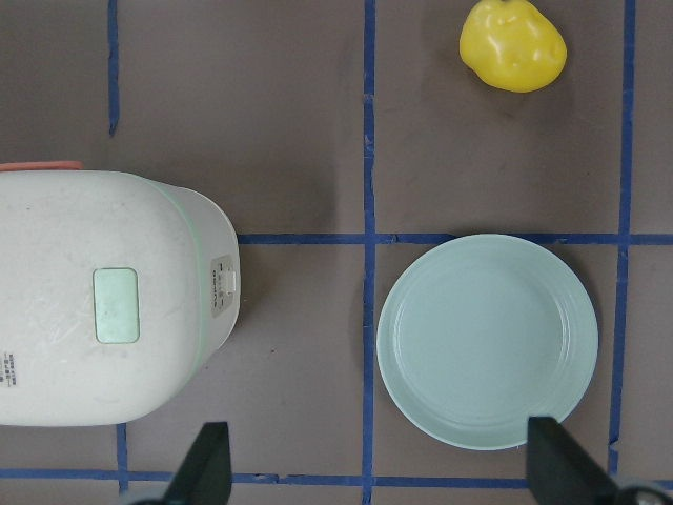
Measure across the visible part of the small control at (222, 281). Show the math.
Physical span: about 4.2 cm
Endpoints: (222, 256), (224, 309)
Span in the image = sqrt((224 - 222)^2 + (309 - 256)^2) = 53 px
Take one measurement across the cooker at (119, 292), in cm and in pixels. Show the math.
Physical span: about 15.7 cm
Endpoints: (119, 173), (119, 422)
Span in the image = 422 - 173 = 249 px
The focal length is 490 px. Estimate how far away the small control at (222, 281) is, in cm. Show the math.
Depth = focal length * physical span / span in the image = 490 * 4.2 / 53 = 38.8 cm
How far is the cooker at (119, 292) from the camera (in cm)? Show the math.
Depth = focal length * physical span / span in the image = 490 * 15.7 / 249 = 30.9 cm
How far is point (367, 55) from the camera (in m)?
0.454
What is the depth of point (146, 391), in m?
0.303
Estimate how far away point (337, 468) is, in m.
0.483
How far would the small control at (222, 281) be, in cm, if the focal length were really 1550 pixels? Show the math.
Depth = focal length * physical span / span in the image = 1550 * 4.2 / 53 = 122.8 cm
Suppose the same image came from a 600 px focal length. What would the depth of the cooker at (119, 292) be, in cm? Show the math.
Depth = focal length * physical span / span in the image = 600 * 15.7 / 249 = 37.8 cm
